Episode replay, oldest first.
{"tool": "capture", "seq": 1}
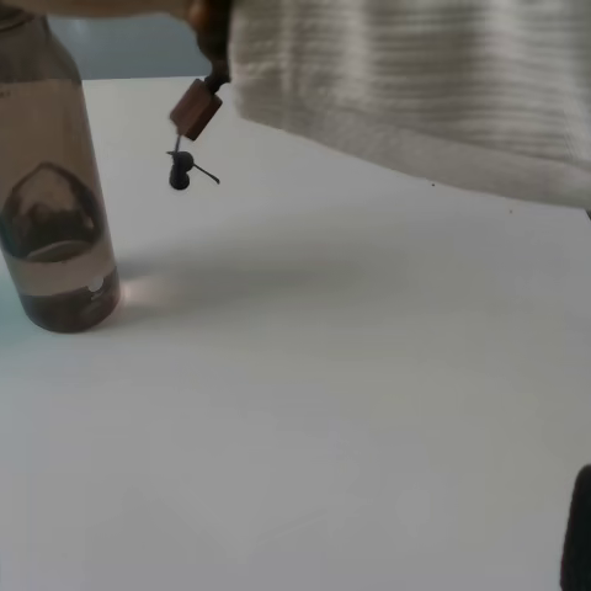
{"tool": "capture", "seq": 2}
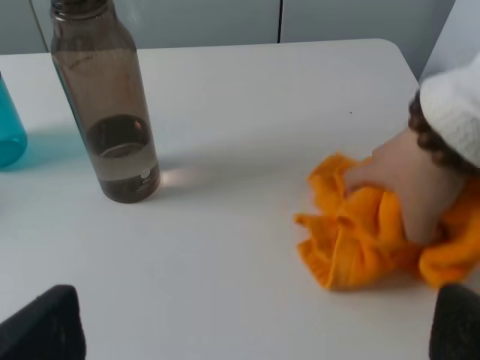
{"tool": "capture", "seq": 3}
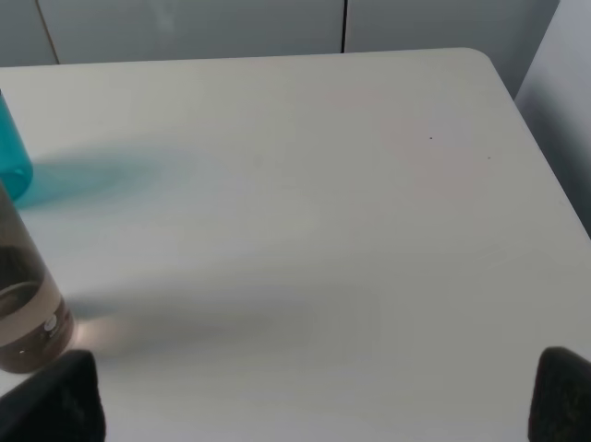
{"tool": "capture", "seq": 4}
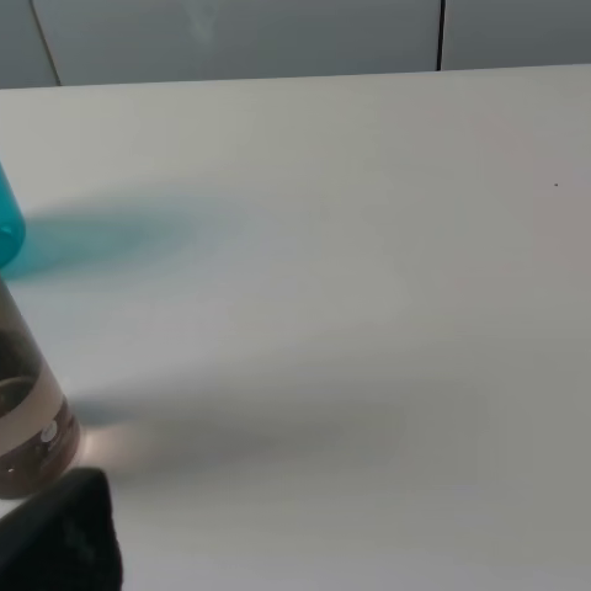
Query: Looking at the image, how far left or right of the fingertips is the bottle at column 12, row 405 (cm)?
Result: About 16.1 centimeters to the left.
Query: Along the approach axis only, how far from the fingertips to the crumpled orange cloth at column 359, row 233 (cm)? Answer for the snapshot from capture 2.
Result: Roughly 23.2 centimeters ahead of the tips.
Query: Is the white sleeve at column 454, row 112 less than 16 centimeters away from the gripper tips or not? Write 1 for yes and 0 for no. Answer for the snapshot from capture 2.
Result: 0
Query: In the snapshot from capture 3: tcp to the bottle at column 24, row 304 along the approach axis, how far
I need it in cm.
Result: About 20.3 centimeters along the axis.
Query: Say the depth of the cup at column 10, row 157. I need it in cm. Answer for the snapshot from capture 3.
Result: It's 48.4 centimeters away.
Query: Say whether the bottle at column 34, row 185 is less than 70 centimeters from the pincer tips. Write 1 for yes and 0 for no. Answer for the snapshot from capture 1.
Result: 1
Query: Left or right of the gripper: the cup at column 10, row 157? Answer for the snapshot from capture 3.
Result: Left!
